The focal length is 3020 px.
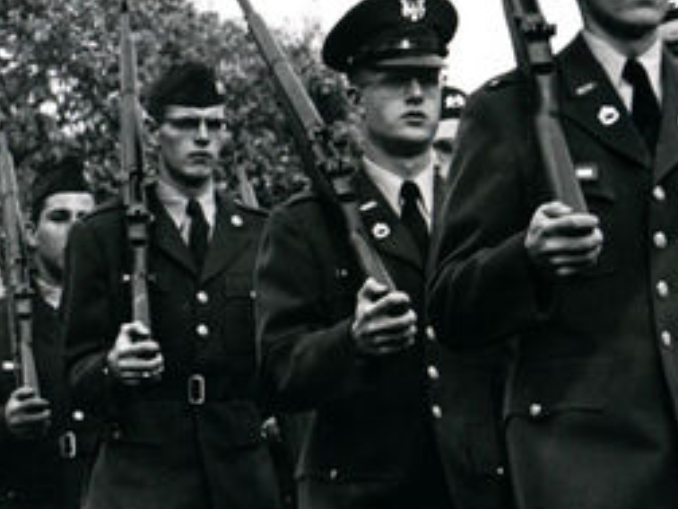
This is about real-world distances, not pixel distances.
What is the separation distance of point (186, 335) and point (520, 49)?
335 cm

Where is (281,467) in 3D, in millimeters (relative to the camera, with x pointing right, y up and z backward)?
(-209, -768, -10934)

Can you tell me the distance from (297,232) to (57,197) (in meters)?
2.88

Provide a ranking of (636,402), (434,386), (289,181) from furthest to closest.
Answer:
(289,181) → (434,386) → (636,402)

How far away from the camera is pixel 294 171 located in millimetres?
20390

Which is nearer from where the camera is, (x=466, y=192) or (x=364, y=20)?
(x=466, y=192)

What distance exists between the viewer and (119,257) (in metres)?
10.3

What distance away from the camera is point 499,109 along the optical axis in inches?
280

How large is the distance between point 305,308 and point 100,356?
1.24 m

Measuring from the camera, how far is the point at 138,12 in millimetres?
18252

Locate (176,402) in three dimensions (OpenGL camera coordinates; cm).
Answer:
(-54, -50, -1016)

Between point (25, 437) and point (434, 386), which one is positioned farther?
point (25, 437)

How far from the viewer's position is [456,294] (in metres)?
6.98

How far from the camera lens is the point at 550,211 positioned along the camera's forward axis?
6625 mm

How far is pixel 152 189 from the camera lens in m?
10.4

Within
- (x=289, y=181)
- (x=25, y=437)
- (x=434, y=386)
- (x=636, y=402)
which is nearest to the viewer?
(x=636, y=402)

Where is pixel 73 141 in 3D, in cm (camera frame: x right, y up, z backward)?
(-175, 75, -2016)

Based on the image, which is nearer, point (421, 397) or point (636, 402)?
point (636, 402)

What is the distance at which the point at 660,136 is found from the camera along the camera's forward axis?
709 centimetres

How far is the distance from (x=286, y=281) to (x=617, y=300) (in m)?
2.37

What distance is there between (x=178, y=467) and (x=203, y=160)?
3.98 feet

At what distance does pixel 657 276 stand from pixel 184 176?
376cm

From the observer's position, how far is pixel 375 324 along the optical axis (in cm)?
833
